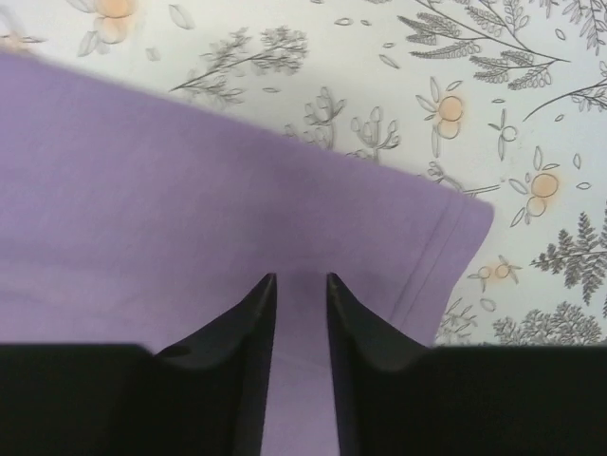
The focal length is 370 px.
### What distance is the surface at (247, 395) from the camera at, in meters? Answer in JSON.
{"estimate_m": 0.077}

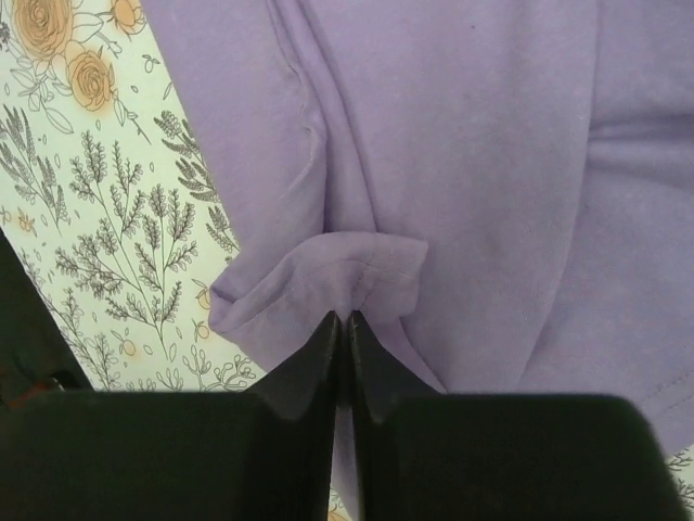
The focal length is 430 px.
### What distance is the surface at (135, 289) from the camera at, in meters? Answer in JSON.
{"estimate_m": 0.224}

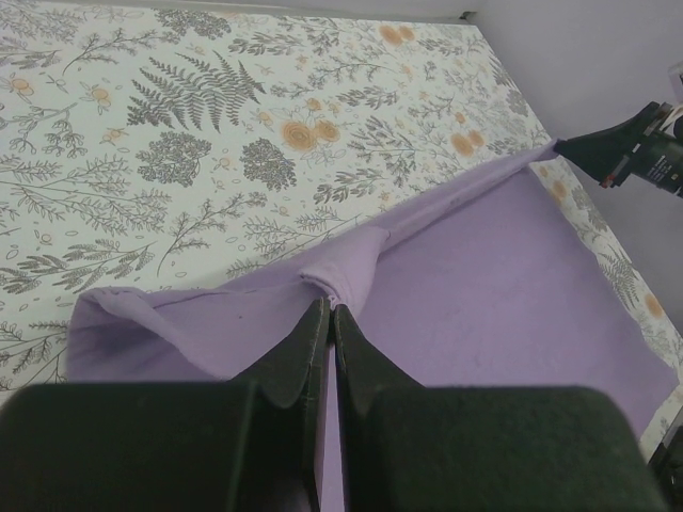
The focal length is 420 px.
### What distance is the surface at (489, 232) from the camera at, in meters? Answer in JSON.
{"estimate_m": 0.543}

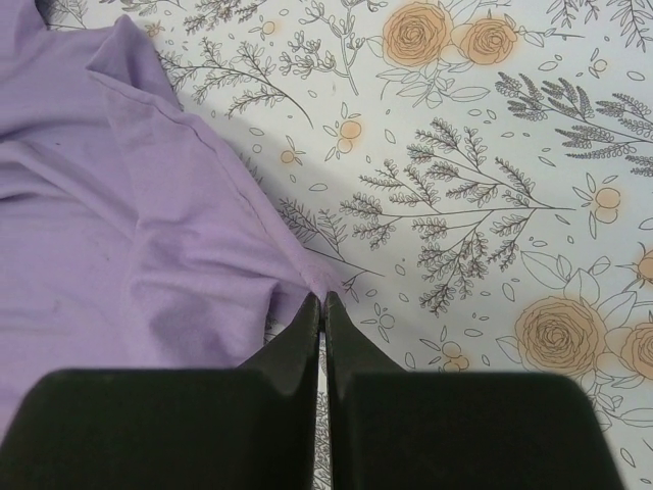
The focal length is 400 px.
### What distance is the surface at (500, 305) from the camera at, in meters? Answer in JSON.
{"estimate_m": 0.204}

